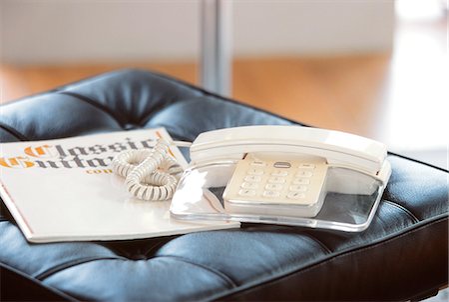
Q: Depth reading at the white coiled cord @ (x=149, y=171)? Answer in m. No need to be exact. Just the number.
A: 1.6
Q: What's the z-distance of the telephone keypad @ (x=277, y=181) from the camera? Answer in m. No need to be exact. Just the number.
A: 1.5
Q: Please tell me the depth of the telephone receiver @ (x=293, y=145) as seen from the camera. Answer in m. No need to be exact. Just the number.
A: 1.5
Q: Please tell me the depth of the clear acrylic phone base @ (x=277, y=194) as seen from the camera. Answer in m. No need to be exact. Just the number.
A: 1.5
Q: Is the white telephone @ (x=263, y=168) further back in the scene than the spot at (x=161, y=128)? Return a boolean.
A: false
Q: What's the distance to the spot at (x=355, y=228) from the camera position? Answer in m. No need to be exact. Just the number.
A: 1.5
